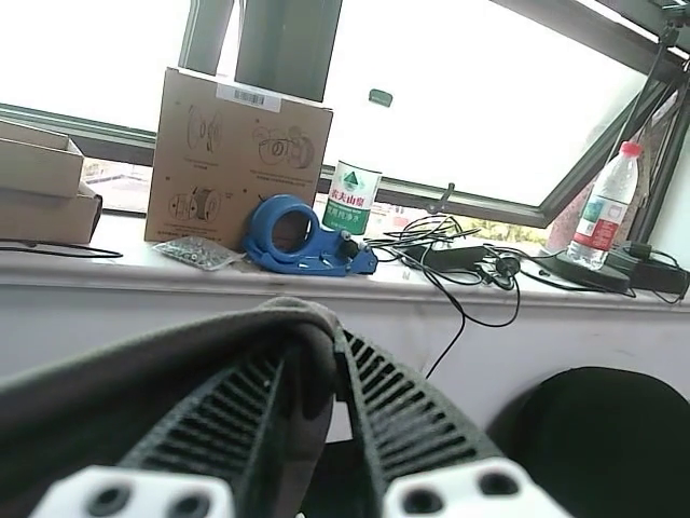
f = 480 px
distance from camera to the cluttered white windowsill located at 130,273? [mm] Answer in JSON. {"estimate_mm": 459}
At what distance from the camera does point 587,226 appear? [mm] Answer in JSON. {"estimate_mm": 813}
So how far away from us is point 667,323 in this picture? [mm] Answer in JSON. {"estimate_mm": 898}
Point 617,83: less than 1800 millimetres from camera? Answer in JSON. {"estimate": true}
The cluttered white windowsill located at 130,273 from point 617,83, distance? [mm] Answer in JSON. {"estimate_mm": 1019}
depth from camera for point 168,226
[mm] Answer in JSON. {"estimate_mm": 516}
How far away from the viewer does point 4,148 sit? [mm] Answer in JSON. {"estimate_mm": 394}
